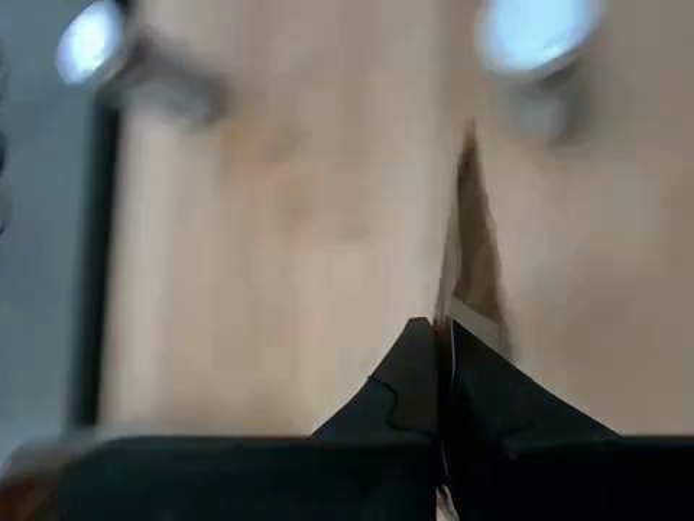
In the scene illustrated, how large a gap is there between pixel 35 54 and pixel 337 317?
0.43m

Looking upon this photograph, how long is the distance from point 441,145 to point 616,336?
0.17 meters

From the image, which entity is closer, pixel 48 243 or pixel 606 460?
pixel 606 460

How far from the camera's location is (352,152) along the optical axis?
1.152 ft

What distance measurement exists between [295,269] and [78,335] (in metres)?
0.22

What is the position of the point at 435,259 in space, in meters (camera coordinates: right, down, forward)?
(0.061, -0.001, 0.318)

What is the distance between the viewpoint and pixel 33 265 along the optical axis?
1.583ft

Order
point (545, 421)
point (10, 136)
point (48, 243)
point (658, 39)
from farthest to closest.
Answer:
point (10, 136) > point (48, 243) > point (658, 39) > point (545, 421)

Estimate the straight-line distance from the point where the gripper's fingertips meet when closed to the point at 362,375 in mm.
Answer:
234

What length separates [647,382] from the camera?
0.26 meters

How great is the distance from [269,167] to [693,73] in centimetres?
29.5

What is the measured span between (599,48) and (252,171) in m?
0.27

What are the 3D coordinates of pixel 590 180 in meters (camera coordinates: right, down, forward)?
(0.151, -0.050, 0.279)

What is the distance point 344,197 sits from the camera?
1.151 feet

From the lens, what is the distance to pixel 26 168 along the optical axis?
499mm

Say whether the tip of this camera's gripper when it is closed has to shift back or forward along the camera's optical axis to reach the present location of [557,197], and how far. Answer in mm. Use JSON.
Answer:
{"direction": "forward", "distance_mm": 179}

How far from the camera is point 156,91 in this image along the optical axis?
352mm

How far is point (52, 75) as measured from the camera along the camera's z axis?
1.622 feet

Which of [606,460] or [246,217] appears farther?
[246,217]

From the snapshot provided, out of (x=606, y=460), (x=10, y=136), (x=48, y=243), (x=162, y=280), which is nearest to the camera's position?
(x=606, y=460)

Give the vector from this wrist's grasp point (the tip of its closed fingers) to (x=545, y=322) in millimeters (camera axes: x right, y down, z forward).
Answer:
(106, 18, 176)

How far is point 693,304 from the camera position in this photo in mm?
250

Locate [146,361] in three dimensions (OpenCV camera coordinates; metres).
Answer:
(-0.172, 0.087, 0.419)

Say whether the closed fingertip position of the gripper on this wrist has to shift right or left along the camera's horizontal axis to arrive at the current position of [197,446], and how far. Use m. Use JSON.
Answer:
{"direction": "left", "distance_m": 0.030}

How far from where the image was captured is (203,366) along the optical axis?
0.39 meters
